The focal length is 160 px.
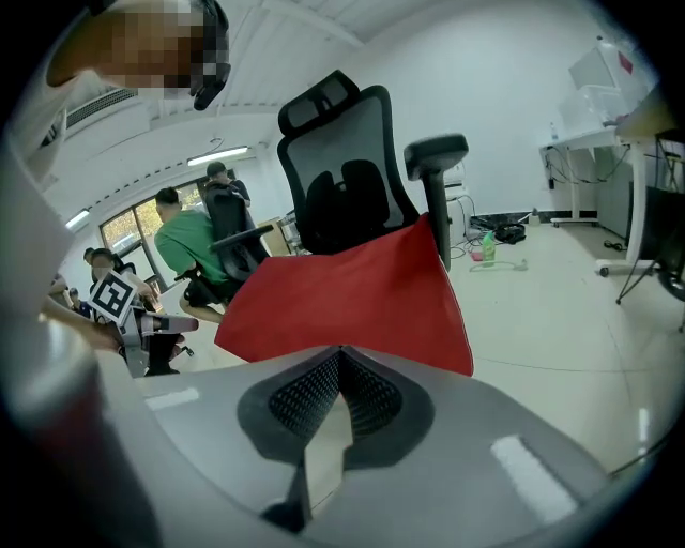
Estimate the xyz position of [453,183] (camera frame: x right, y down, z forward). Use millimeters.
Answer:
(1050, -817, 1303)

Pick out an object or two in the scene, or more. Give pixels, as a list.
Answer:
- tablecloth [353,295]

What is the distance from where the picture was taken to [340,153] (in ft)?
1.679

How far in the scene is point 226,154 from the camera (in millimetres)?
2111

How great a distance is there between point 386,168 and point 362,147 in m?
0.119

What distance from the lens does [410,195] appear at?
181.7 cm

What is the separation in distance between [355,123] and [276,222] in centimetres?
343.5

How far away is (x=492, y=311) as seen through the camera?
55.7cm

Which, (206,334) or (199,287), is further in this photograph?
(206,334)

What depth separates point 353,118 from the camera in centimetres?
44.1

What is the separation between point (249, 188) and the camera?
311.7cm

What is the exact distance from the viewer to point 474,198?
1.357 metres

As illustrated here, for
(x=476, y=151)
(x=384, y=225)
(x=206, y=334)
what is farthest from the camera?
(x=206, y=334)

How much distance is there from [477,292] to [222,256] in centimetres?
144.6

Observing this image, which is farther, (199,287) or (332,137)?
(199,287)

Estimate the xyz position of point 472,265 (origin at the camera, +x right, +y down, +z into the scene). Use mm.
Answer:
(847, -7, 918)

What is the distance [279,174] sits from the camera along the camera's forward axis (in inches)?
124.68

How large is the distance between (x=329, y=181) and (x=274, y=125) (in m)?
3.494
